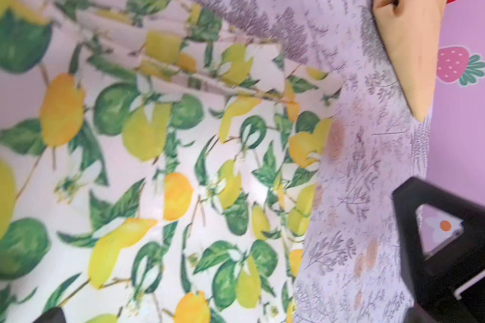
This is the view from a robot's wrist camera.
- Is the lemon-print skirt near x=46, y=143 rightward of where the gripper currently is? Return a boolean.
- False
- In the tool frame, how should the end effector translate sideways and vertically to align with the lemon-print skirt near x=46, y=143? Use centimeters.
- 5.8 cm to the left, then 3.8 cm up.
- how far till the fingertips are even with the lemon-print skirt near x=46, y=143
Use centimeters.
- 2.8 cm.
